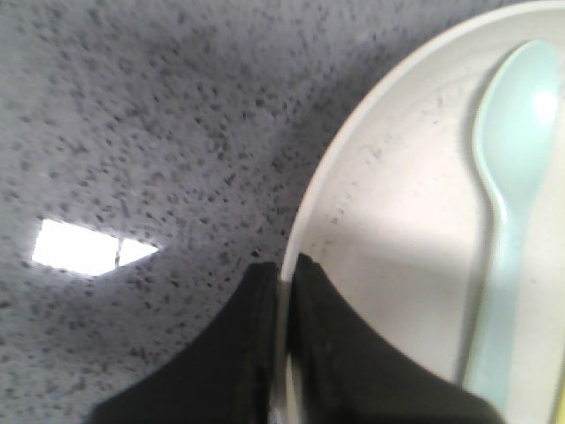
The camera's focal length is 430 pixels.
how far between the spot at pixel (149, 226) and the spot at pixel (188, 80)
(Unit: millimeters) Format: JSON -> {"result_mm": 49}
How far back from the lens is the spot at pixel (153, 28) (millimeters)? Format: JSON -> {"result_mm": 137}
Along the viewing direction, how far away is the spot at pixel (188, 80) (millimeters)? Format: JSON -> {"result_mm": 140}
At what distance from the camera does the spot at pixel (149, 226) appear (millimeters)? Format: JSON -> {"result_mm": 141}
